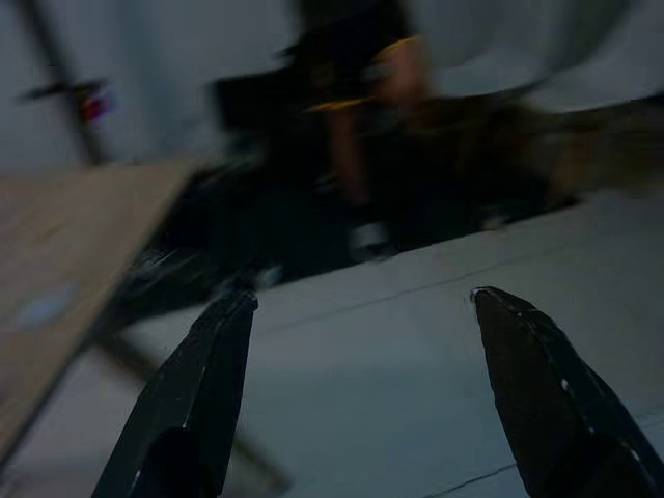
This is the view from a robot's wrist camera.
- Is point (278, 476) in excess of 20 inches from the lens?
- Yes.
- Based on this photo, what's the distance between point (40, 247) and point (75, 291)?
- About 3.6 inches.
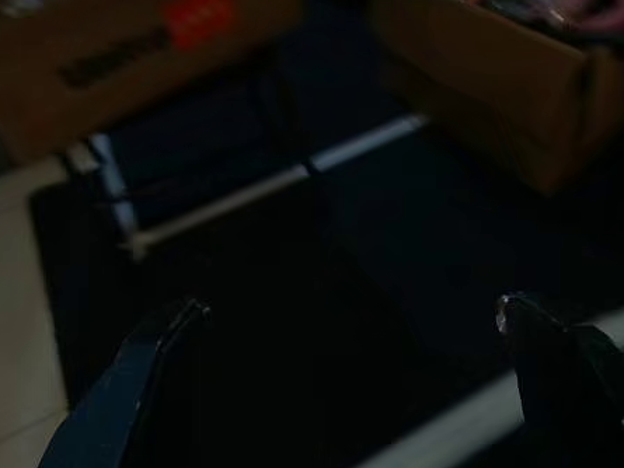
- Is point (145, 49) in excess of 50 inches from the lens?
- No.
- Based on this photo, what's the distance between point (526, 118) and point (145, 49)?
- About 24.5 inches.
